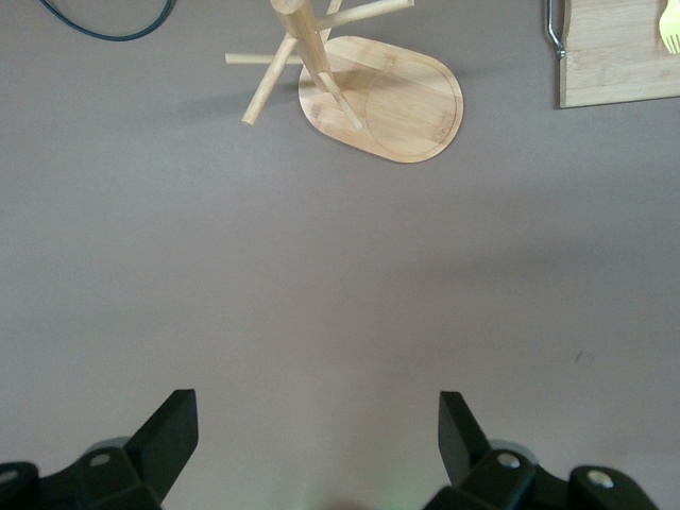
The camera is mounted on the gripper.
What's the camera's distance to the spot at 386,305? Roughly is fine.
I'd say 61 centimetres.
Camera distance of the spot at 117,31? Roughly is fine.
Around 54 centimetres.
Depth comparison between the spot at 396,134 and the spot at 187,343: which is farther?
The spot at 187,343 is the farther one.
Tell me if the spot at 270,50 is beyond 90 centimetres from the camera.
Nope
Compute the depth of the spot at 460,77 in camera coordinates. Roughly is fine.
Roughly 54 centimetres.
